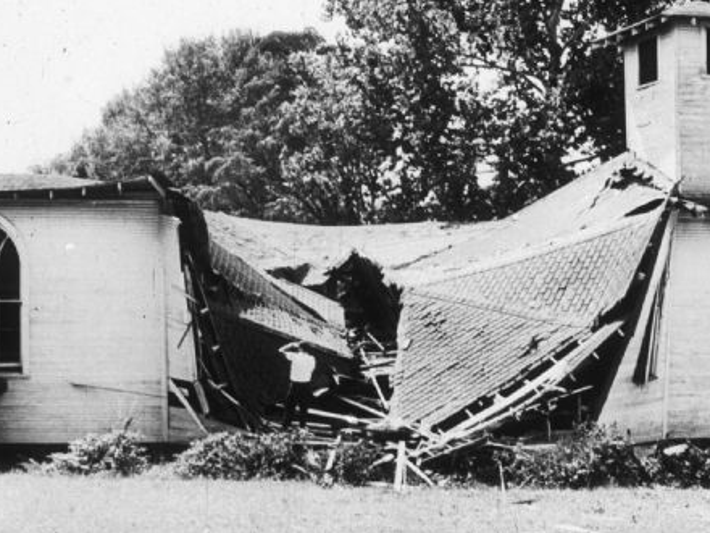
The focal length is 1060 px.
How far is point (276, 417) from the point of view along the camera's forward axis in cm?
1976

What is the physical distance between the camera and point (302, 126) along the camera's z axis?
40.0 metres

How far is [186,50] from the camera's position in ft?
176

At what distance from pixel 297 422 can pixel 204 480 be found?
9.96 feet

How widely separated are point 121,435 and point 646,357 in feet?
33.0

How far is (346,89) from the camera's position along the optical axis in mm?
37197

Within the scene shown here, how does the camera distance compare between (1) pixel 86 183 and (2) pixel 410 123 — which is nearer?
(1) pixel 86 183

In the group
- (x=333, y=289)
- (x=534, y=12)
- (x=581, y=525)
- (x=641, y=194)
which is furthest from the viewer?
(x=534, y=12)

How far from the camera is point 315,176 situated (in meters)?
40.8

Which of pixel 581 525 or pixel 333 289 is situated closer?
pixel 581 525

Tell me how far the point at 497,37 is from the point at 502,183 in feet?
16.0

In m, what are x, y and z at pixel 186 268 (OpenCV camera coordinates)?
(-3.19, 0.05, 19.89)

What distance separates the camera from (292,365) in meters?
20.6

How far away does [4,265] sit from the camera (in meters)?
19.7

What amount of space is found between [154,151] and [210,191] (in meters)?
6.72

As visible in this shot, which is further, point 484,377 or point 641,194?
point 641,194

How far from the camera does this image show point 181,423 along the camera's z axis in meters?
20.0

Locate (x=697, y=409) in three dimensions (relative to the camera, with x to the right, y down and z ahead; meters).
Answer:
(7.09, 2.95, 22.18)

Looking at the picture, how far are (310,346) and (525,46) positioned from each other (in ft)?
61.0

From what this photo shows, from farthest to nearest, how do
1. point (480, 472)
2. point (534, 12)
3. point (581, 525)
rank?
point (534, 12) > point (480, 472) > point (581, 525)

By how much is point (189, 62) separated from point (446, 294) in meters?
35.1

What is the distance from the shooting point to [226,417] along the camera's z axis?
19541 mm

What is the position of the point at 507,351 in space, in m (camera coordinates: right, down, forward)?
(2.68, 1.49, 18.75)
